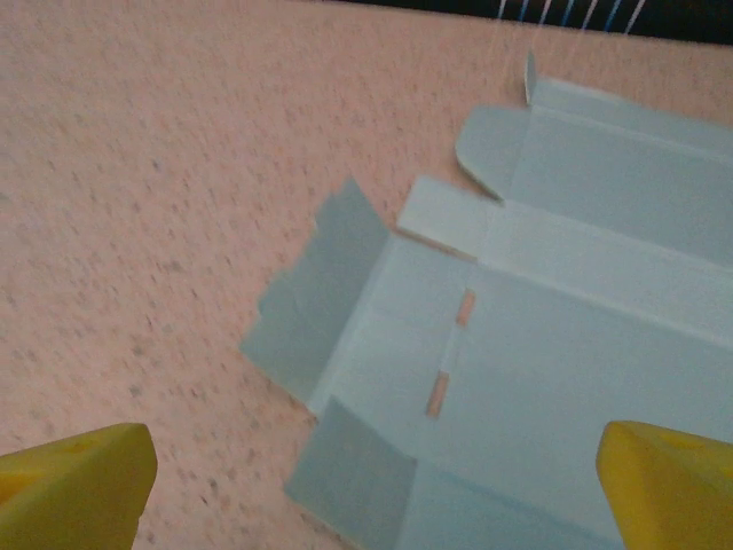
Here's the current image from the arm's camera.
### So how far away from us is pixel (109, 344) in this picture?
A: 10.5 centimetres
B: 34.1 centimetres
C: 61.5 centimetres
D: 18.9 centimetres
D

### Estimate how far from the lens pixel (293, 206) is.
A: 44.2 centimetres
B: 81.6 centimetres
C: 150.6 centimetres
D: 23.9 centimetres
D

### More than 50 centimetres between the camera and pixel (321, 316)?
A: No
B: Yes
A

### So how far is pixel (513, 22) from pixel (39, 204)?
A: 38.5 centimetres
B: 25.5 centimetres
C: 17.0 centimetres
A

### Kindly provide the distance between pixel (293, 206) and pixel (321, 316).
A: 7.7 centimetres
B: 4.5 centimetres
A

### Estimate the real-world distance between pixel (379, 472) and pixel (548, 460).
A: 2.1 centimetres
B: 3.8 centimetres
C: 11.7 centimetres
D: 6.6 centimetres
D

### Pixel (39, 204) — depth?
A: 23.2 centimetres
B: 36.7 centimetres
A

